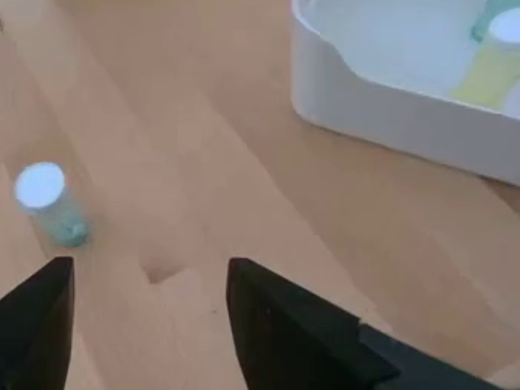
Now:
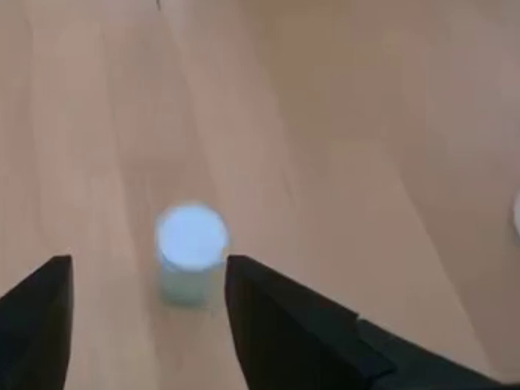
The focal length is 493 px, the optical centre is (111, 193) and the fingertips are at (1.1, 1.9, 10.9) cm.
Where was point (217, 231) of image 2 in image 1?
[57, 173]
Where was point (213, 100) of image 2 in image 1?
[58, 87]
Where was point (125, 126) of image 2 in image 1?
out of view
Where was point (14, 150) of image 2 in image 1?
out of view
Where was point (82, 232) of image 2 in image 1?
out of view
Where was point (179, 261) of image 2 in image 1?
[36, 204]
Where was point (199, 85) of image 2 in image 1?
[45, 79]
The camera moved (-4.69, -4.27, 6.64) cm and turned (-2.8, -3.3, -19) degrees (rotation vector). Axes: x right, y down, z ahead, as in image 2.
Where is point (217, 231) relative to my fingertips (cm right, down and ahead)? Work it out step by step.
In image 1: (57, 173)
Lens distortion: small
Without the rotation = (57, 173) rotated by (2.8, 3.3, 19) degrees = (98, 138)
Disparity in x = 98 - 217 = -119 px
Pixels from centre = 98 - 111 = -13 px
Depth = (focal length * move right - pixels from centre * move ahead) / disparity = (493 * (-4.69) - (-13) * 6.64) / (-119) = (-2312.17 - (-86.32)) / (-119) = -2225.85 / (-119) = 18.7 cm
Right of the camera = (x - centre x) * depth / focal length = (217 - 111) * 18.7 / 493 = 4.0 cm
Down from the camera = (y - centre y) * depth / focal length = (231 - 193) * 18.7 / 493 = 1.4 cm
Offset = (right, down, depth) - fingertips = (4.0, 1.4, 18.7) - (1.1, 1.9, 10.9) = (2.9, -0.5, 7.8) cm
Between the fingers? no
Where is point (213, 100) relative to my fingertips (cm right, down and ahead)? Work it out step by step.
In image 1: (58, 87)
Lens distortion: small
Without the rotation = (58, 87) rotated by (2.8, 3.3, 19) degrees = (127, 55)
Disparity in x = 127 - 213 = -86 px
Pixels from centre = 127 - 111 = 16 px
Depth = (focal length * move right - pixels from centre * move ahead) / disparity = (493 * (-4.69) - 16 * 6.64) / (-86) = (-2312.17 - 106.24) / (-86) = -2418.41 / (-86) = 28.1 cm
Right of the camera = (x - centre x) * depth / focal length = (213 - 111) * 28.1 / 493 = 5.8 cm
Down from the camera = (y - centre y) * depth / focal length = (100 - 193) * 28.1 / 493 = -5.3 cm
Offset = (right, down, depth) - fingertips = (5.8, -5.3, 28.1) - (1.1, 1.9, 10.9) = (4.7, -7.2, 17.2) cm
Between the fingers? no
